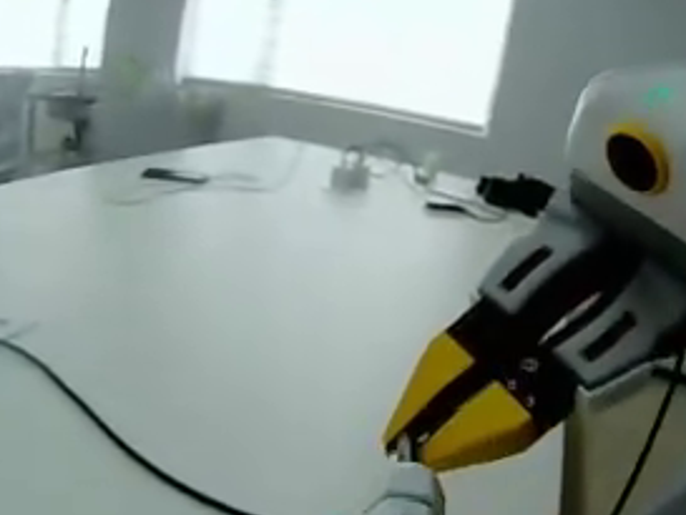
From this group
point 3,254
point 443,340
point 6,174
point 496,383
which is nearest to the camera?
point 496,383

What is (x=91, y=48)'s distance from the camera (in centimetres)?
313.7

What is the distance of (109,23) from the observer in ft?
9.872

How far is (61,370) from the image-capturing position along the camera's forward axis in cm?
47.4

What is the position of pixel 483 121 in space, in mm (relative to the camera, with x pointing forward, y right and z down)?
(2260, 615, -612)

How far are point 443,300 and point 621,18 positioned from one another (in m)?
1.807

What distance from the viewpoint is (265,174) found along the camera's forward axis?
1.473 meters

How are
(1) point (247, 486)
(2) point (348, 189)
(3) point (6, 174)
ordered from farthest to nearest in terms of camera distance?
(3) point (6, 174) → (2) point (348, 189) → (1) point (247, 486)

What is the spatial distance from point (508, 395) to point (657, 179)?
0.306ft

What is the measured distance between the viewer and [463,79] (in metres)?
2.255

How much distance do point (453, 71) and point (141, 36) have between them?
1924 millimetres

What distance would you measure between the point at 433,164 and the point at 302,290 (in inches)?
47.06

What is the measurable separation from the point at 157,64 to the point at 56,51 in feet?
3.697

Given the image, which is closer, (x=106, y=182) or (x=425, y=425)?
(x=425, y=425)

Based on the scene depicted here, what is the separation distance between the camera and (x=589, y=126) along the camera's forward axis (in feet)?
0.585

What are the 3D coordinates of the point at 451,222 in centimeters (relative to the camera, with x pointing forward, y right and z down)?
(129.5, 26.6, -8.9)

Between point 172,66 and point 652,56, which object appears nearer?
point 652,56

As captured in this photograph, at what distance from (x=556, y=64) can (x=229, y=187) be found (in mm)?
1530

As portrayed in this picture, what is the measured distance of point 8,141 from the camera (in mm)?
2514

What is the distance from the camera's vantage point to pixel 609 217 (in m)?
0.198

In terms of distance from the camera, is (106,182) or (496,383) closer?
(496,383)

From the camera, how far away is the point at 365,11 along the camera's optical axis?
2360 mm

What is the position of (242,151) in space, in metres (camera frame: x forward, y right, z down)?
(1.807, -0.352, -0.368)
